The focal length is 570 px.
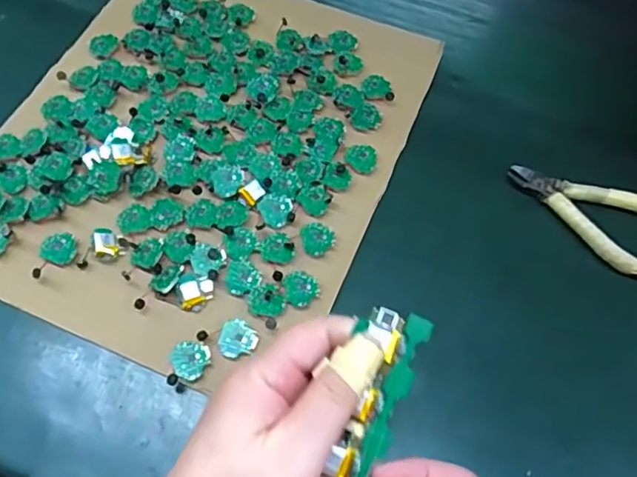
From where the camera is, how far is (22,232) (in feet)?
1.337

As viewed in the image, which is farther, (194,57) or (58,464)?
(194,57)

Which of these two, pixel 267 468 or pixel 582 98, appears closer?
pixel 267 468

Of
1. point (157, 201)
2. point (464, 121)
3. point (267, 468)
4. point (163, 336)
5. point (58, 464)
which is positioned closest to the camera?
point (267, 468)

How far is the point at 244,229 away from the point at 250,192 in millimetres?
30

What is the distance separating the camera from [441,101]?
47.3cm

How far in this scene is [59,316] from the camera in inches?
15.11

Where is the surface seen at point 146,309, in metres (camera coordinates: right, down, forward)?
(-0.115, 0.048, 0.384)

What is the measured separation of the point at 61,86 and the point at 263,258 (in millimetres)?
227

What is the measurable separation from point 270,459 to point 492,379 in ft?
0.653

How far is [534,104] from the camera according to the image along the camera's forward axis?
47.7 cm

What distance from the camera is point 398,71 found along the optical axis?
483mm

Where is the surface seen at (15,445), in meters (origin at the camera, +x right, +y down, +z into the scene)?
(-0.184, 0.126, 0.349)

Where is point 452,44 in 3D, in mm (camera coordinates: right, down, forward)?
(121, -176, 520)

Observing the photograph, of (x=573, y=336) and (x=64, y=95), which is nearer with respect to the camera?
(x=573, y=336)

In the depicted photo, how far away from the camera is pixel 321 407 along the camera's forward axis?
241 millimetres

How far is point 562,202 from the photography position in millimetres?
422

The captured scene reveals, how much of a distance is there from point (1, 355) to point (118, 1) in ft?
1.064

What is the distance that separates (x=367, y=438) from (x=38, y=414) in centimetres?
21.8

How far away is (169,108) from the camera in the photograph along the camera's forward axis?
45.8 cm

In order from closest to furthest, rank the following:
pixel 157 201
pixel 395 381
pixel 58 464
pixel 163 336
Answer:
pixel 395 381, pixel 58 464, pixel 163 336, pixel 157 201

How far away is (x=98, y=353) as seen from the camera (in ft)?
1.227

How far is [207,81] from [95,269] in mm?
179
